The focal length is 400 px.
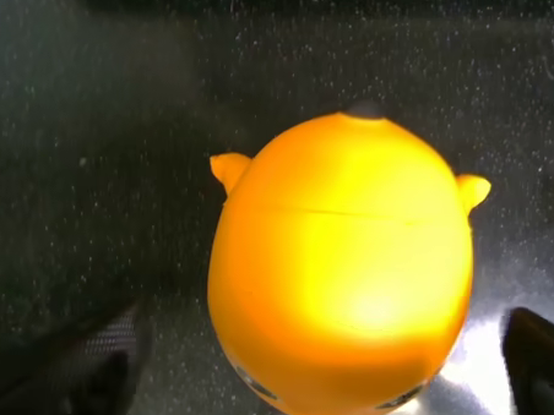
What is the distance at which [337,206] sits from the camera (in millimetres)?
70

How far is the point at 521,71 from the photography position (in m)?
0.191

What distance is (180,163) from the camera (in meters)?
0.220

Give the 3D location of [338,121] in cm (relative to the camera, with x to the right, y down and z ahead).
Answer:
(1.3, -1.7, 8.0)

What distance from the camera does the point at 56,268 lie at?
229 mm

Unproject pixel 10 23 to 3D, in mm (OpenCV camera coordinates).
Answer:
(-159, -110, 246)

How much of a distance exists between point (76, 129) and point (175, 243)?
89 mm

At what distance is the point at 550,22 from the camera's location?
0.623 ft

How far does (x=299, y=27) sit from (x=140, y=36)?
0.092 m

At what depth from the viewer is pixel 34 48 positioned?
0.794 ft

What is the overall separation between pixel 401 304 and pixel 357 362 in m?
0.013

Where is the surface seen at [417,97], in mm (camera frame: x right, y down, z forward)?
(73, -57, 200)

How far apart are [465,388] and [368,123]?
0.061 meters

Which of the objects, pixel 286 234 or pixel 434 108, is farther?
pixel 434 108

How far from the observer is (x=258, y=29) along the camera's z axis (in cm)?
21.8

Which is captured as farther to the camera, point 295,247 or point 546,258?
point 546,258

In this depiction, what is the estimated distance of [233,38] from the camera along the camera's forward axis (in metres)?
0.220

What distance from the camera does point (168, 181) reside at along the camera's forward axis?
8.69 inches

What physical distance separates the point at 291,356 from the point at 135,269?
0.557ft

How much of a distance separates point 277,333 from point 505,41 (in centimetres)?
20.1

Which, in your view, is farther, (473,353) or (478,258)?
(478,258)
